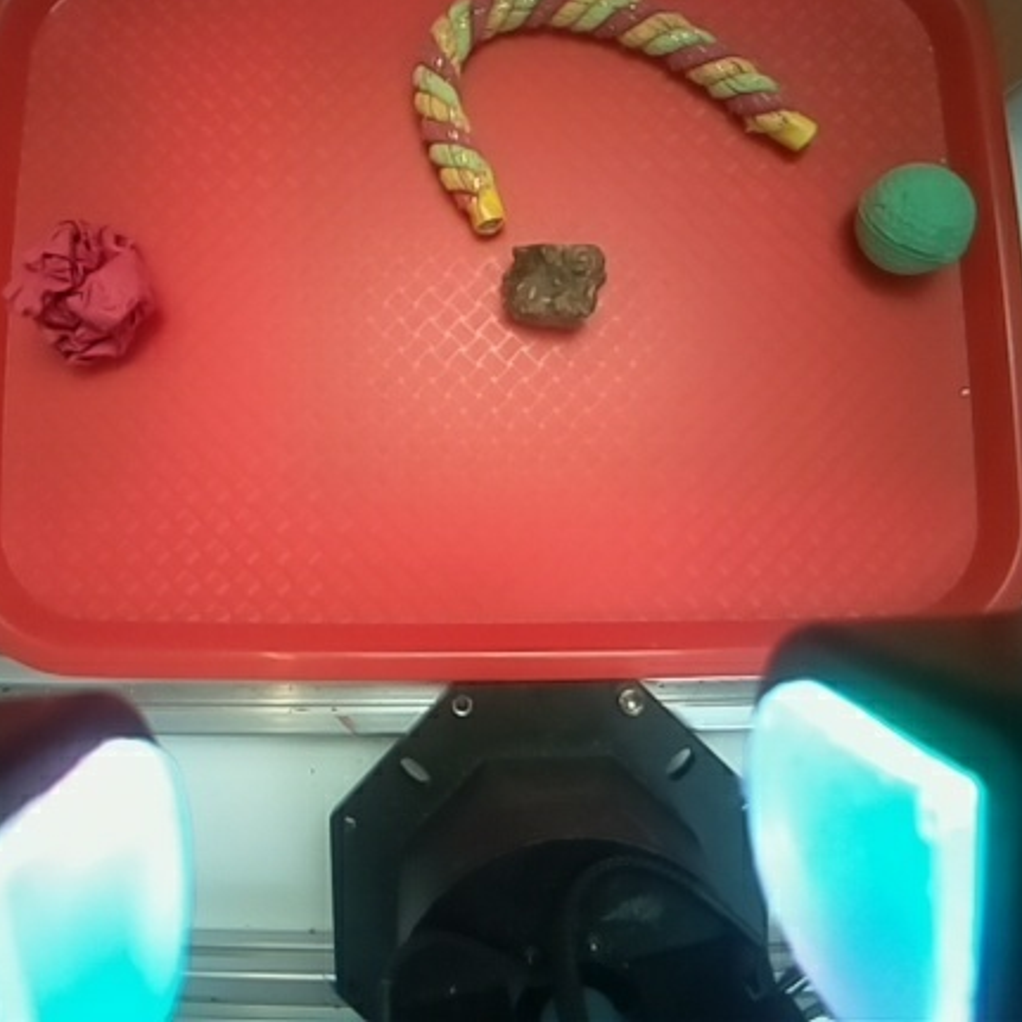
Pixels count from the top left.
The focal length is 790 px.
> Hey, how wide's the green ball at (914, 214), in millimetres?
I'd estimate 42 millimetres.
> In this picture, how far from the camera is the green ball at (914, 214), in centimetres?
The green ball at (914, 214) sits about 27.6 centimetres away.
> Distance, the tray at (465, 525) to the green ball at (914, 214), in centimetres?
20.0 centimetres
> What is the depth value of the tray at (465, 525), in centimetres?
It's roughly 29.7 centimetres from the lens.
